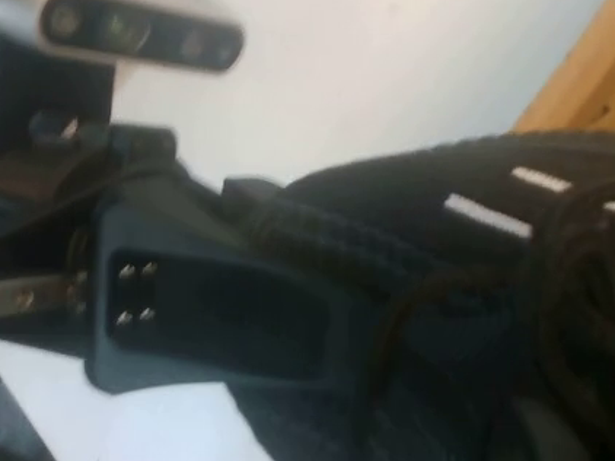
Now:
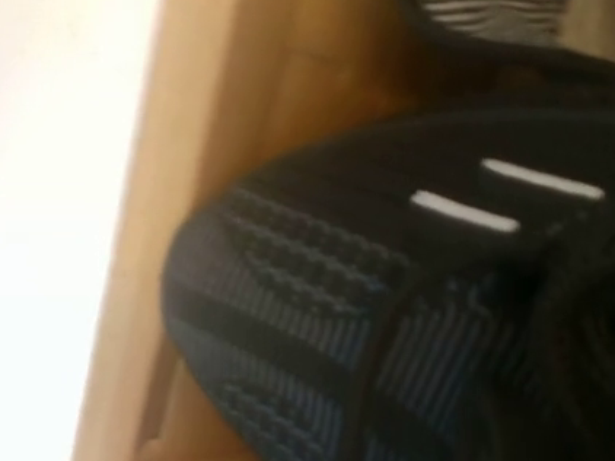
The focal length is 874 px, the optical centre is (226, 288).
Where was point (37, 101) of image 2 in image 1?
[279, 17]
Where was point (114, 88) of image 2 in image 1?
[374, 22]
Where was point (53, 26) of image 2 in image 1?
out of view
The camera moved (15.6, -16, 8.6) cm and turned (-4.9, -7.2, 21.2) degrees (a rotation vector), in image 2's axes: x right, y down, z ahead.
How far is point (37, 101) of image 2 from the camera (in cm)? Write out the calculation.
In image 1: (279, 17)
Lens distortion: small
Without the rotation = (279, 17) rotated by (4.9, 7.2, -21.2) degrees = (271, -90)
Disparity in x = 271 - 37 = 234 px
Pixels from centre = 271 - 226 = 45 px
Depth = (focal length × move right - pixels from centre × move ahead) / disparity = (874 × 15.6 - 45 × 8.6) / 234 = (13634.4 - 387) / 234 = 13247.4 / 234 = 56.6 cm
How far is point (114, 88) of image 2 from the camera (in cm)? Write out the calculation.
In image 1: (374, 22)
Lens distortion: small
Without the rotation = (374, 22) rotated by (4.9, 7.2, -21.2) degrees = (366, -126)
Disparity in x = 366 - 114 = 252 px
Pixels from centre = 366 - 226 = 140 px
Depth = (focal length × move right - pixels from centre × move ahead) / disparity = (874 × 15.6 - 140 × 8.6) / 252 = (13634.4 - 1204) / 252 = 12430.4 / 252 = 49.3 cm
